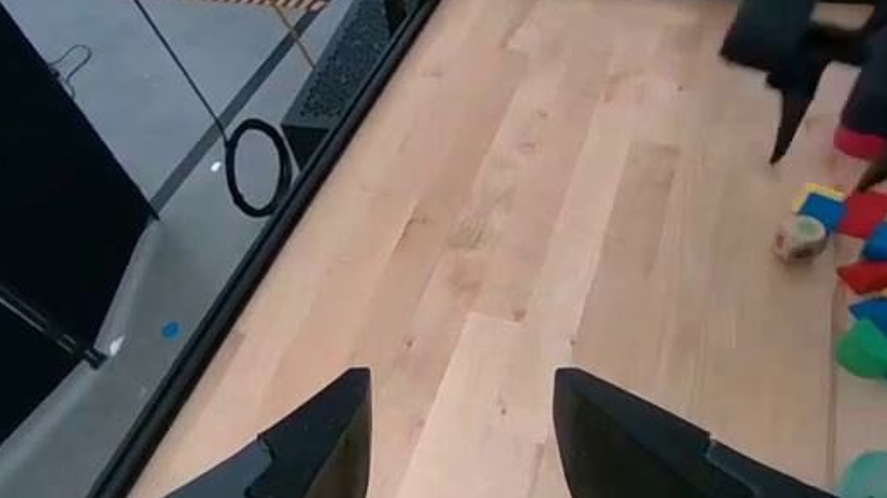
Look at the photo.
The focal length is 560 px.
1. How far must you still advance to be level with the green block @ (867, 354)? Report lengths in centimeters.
approx. 27.7 cm
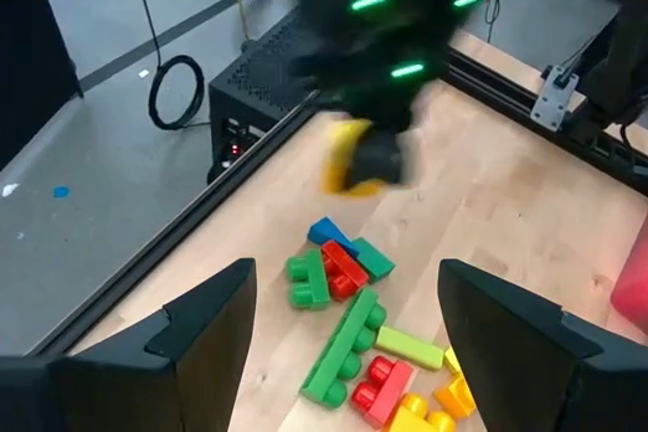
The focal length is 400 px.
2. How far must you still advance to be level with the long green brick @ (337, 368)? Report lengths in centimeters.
approx. 22.6 cm
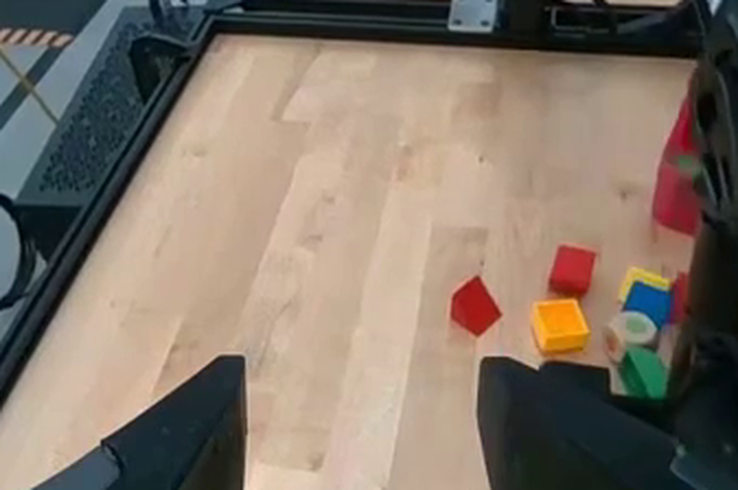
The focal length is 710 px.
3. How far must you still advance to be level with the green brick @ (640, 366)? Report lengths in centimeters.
approx. 34.1 cm
